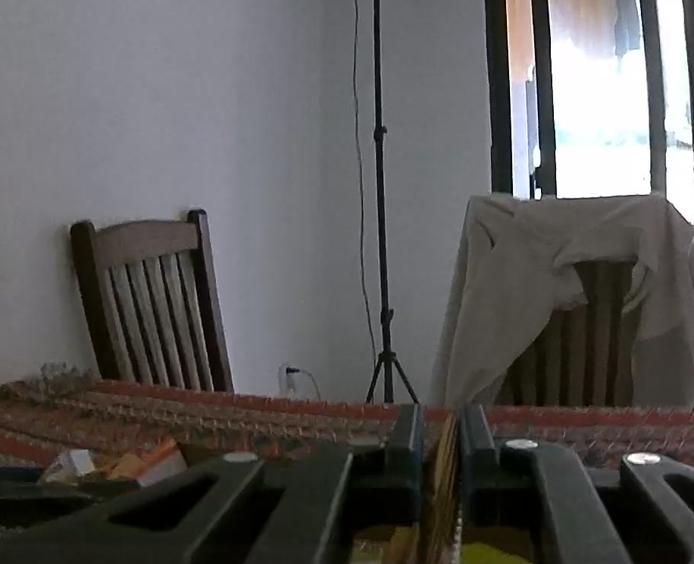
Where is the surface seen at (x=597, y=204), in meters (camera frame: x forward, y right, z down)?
(1.044, 0.497, -0.158)

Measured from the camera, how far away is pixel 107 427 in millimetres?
604

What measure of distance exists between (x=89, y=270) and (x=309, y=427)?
1.733 feet

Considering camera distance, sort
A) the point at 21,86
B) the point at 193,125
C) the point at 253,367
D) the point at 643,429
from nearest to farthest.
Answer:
the point at 643,429 → the point at 21,86 → the point at 193,125 → the point at 253,367

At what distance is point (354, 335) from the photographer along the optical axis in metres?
2.00

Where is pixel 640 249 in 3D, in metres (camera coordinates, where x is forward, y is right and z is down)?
(0.981, 0.562, -0.065)

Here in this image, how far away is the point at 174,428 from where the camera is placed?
0.60 m

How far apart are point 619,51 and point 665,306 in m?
1.34

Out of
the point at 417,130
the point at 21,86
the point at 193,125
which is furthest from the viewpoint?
the point at 417,130

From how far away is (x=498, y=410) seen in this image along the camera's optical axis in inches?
23.07

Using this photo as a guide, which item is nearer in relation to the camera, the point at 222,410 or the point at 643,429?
the point at 643,429

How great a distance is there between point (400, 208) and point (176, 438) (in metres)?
1.42

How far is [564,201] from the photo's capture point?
3.549 feet

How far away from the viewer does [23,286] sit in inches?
31.37

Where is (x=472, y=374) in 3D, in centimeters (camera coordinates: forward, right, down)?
(113.5, 25.6, 19.1)

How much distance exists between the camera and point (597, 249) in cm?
102.7

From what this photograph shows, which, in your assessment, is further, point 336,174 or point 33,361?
point 336,174

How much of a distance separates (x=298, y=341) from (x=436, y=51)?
3.554 ft

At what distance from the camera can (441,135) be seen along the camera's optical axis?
6.100 ft

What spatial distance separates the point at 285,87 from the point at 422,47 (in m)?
0.51

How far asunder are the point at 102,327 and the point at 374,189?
1.06 meters

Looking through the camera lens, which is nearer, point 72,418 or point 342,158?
point 72,418

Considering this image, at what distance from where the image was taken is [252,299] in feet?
5.04
